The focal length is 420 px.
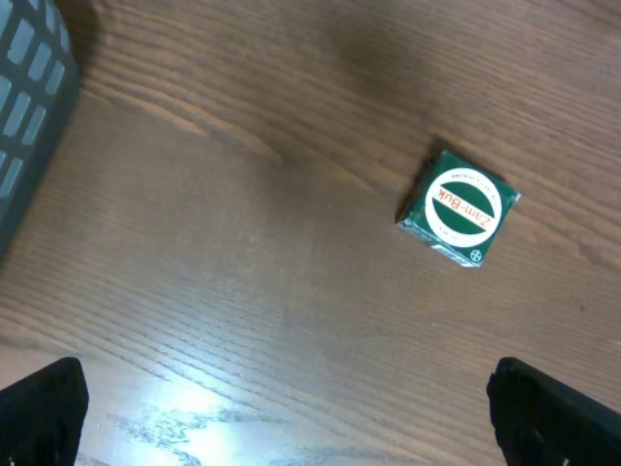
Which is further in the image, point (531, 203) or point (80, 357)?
point (531, 203)

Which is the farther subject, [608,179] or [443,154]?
[608,179]

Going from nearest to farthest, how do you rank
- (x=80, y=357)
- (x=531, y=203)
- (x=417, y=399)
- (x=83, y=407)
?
1. (x=83, y=407)
2. (x=80, y=357)
3. (x=417, y=399)
4. (x=531, y=203)

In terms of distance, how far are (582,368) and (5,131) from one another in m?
0.425

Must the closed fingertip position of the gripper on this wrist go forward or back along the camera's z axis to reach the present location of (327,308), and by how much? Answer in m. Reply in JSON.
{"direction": "forward", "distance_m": 0.219}

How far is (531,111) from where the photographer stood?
344 millimetres

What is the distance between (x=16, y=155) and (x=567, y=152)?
0.397 meters

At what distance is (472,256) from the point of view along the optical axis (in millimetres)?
304

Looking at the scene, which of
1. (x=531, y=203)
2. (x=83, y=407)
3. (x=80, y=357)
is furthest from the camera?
(x=531, y=203)

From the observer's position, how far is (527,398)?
0.083 meters

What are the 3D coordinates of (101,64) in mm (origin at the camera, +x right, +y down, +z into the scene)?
(-160, -129, 309)

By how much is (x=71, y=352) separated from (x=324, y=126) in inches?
9.86

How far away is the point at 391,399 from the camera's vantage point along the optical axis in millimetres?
314

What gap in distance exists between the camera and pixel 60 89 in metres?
0.268

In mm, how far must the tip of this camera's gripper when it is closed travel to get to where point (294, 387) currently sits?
227

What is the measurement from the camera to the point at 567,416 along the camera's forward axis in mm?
72

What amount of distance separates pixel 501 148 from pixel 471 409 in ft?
0.662

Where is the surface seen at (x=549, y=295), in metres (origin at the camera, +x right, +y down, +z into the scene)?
(0.183, 0.048, 0.334)

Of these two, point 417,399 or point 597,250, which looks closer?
point 417,399

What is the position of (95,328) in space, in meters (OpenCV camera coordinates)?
(-0.157, 0.069, 0.294)

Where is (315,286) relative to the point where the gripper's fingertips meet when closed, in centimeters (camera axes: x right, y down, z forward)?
(1.0, 0.6, 22.0)

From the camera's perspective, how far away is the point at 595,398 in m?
0.331

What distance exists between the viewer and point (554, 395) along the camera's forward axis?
7.6 cm

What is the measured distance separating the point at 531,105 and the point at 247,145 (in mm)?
228

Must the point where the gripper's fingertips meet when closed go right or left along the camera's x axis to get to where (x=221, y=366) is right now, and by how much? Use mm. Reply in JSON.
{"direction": "left", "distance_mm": 58}

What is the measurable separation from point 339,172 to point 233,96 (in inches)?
3.94

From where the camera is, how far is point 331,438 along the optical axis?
1.008ft
